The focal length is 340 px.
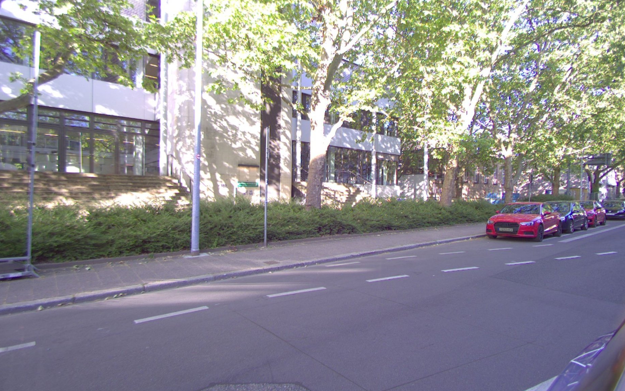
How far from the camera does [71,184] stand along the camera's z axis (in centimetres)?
1294

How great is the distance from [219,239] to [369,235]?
5478 millimetres

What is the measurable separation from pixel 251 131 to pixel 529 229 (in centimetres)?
1341

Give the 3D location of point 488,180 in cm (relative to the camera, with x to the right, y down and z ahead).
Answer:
(2857, -238, 5481)

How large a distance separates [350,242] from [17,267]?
7.74 metres

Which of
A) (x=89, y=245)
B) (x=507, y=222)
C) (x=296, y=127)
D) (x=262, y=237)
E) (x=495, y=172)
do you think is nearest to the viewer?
(x=89, y=245)

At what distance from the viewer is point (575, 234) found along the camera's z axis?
13823 millimetres

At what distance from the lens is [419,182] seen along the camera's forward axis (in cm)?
4323

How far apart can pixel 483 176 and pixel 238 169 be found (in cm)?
4683

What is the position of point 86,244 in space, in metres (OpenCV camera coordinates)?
(-4.65, 0.97, 6.90)

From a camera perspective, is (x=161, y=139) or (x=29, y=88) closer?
(x=29, y=88)

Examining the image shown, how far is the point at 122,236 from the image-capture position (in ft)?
24.7

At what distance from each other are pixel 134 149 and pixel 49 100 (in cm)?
457

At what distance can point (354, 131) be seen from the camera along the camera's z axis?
99.3ft

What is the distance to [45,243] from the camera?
251 inches

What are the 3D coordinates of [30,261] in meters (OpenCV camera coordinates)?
(-4.96, 1.11, 5.90)

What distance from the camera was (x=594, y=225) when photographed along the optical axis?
1898 cm

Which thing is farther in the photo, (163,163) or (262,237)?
(163,163)

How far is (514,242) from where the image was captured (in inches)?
454

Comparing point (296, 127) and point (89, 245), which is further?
point (296, 127)

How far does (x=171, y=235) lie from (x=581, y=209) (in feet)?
57.5

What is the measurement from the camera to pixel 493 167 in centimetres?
4606

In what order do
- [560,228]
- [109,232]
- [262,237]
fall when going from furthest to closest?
[560,228], [262,237], [109,232]
